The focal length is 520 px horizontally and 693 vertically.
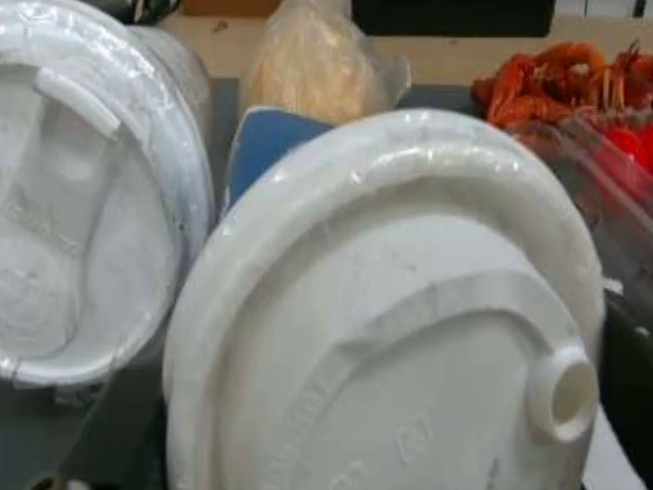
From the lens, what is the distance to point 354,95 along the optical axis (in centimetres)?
26.7

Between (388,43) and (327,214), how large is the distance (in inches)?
17.08

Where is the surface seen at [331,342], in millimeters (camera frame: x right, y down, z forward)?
(1, 11, 78)

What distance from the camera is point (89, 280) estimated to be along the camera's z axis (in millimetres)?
150

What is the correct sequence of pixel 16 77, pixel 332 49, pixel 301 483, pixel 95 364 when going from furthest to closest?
pixel 332 49 > pixel 95 364 > pixel 16 77 > pixel 301 483

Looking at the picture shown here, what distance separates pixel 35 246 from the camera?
0.479ft

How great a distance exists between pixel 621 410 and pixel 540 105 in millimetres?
214

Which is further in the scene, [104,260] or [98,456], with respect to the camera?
[104,260]

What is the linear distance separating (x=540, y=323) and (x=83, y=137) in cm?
11.5

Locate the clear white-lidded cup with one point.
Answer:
(45, 213)

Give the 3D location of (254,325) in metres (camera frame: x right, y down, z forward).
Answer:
(-0.012, 0.010, 0.087)

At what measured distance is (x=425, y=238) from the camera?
0.084 meters

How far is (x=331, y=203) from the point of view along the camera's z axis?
0.270 ft

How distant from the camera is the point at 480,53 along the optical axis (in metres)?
0.471

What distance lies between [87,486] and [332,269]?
4.6cm

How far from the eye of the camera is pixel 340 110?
26.3 cm

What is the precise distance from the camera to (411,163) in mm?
83

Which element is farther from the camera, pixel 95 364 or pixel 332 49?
pixel 332 49
